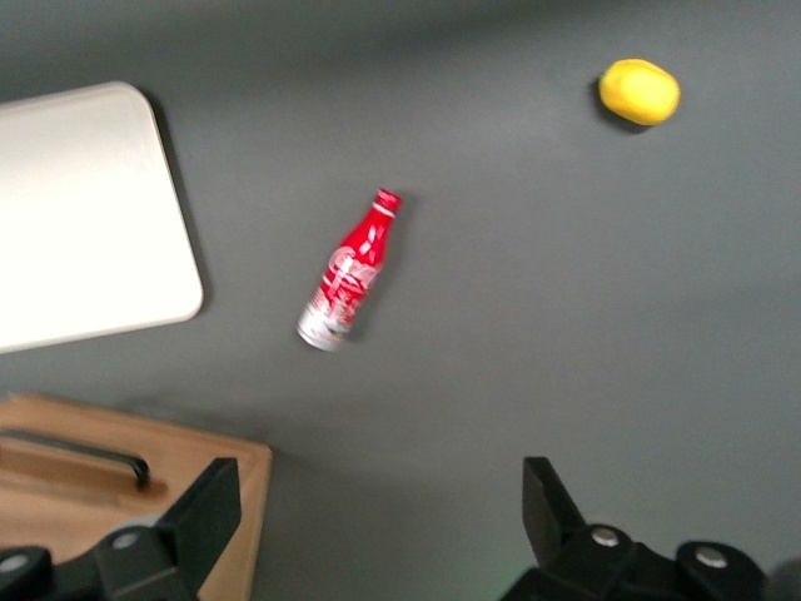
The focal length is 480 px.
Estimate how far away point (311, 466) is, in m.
0.63
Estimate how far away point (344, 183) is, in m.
0.55
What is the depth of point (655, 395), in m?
0.60
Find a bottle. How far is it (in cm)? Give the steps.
Pixel: (354, 263)
Edge pixels: (313, 344), (392, 193)
Apparent size = sqrt((392 - 313)^2 + (344 - 193)^2) = 170 px
Actual size ≈ 19.3 cm
Depth = focal length * actual size / apparent size = 480 * 19.3 / 170 = 54.5 cm
